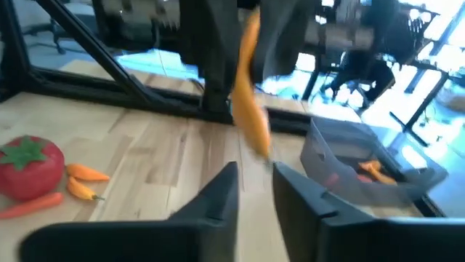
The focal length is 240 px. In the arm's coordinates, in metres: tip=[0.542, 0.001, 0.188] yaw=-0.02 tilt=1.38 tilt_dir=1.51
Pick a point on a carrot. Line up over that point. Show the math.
Carrot: pixel (51, 200)
Spot straight below the gripper: below the image
Error right in the image ≈ -0.187 m
Error up in the image ≈ 0.100 m
Image right, in the arm's axes = (cos(yaw), sin(yaw)) = (cos(-0.02), sin(-0.02)) = (1.000, -0.020)
Image up, in the arm's axes = (-sin(yaw), cos(yaw)) = (0.020, 1.000)
Move = error right × image right + error up × image up = -0.187 × (1.000, -0.020) + 0.100 × (0.020, 1.000) = (-0.185, 0.104) m
Goal = tip + move = (0.542, 0.001) + (-0.185, 0.104) = (0.357, 0.105) m
Length of the move = √((-0.185)² + 0.104²) = 0.212 m
Lined up before moving (within 0.02 m)? 0.212 ≥ 0.02, so no
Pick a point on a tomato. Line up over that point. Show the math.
Tomato: pixel (31, 156)
Spot straight below the gripper: below the image
Error right in the image ≈ -0.206 m
Error up in the image ≈ 0.114 m
Image right, in the arm's axes = (cos(yaw), sin(yaw)) = (cos(-0.02), sin(-0.02)) = (1.000, -0.020)
Image up, in the arm's axes = (-sin(yaw), cos(yaw)) = (0.020, 1.000)
Move = error right × image right + error up × image up = -0.206 × (1.000, -0.020) + 0.114 × (0.020, 1.000) = (-0.204, 0.118) m
Goal = tip + move = (0.542, 0.001) + (-0.204, 0.118) = (0.338, 0.119) m
Length of the move = √((-0.204)² + 0.118²) = 0.236 m
Lined up before moving (within 0.02 m)? 0.236 ≥ 0.02, so no
